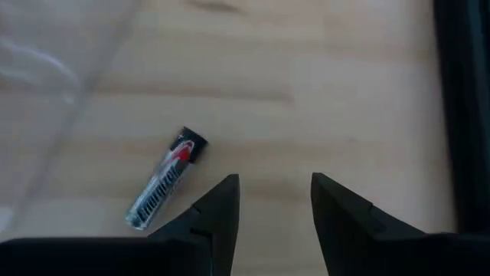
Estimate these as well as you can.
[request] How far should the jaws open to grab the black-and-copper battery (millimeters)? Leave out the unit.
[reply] 13
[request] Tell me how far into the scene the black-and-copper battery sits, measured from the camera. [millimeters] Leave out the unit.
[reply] 123
